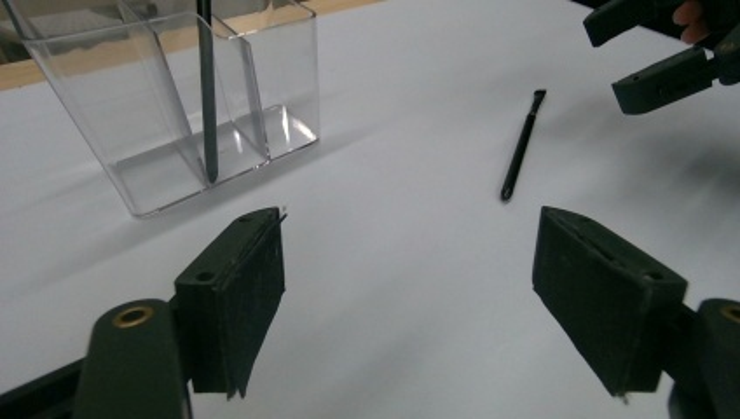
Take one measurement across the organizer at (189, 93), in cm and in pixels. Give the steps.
Physical span: about 13.0 cm
Edge pixels: (67, 108), (318, 108)
Span in pixels = 318 - 67 = 251 px
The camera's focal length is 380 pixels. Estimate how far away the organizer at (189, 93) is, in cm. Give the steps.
Distance = focal length * physical span / span in pixels = 380 * 13.0 / 251 = 19.7 cm
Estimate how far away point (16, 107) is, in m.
0.28
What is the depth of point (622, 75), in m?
0.36
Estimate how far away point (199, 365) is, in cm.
6.9
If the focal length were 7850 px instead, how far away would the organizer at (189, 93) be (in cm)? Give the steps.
Distance = focal length * physical span / span in pixels = 7850 * 13.0 / 251 = 406.6 cm
